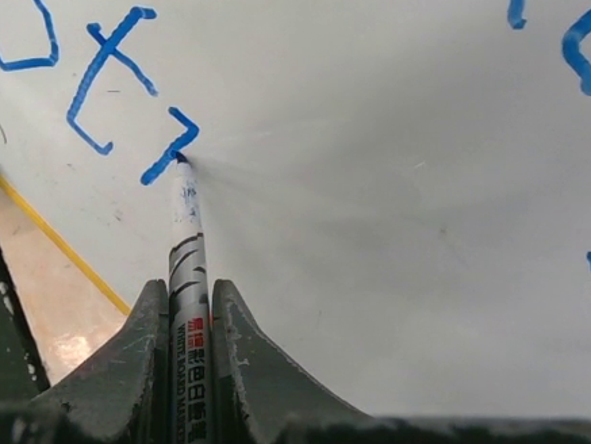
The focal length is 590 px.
the spot at pixel column 501, row 41 depth value	0.13 m
the spot at pixel column 261, row 341 ↔ the spot at pixel column 556, row 289 distance	0.09 m
the spot at pixel column 445, row 217 depth (from camera)	0.16 m
nearer to lens (the spot at pixel column 525, row 192 / the spot at pixel column 261, row 341)	The spot at pixel column 261, row 341
range to the spot at pixel column 130, row 400	0.07 m
the spot at pixel column 556, row 289 depth (from camera)	0.16 m
the spot at pixel column 288, row 2 depth (from camera)	0.14 m
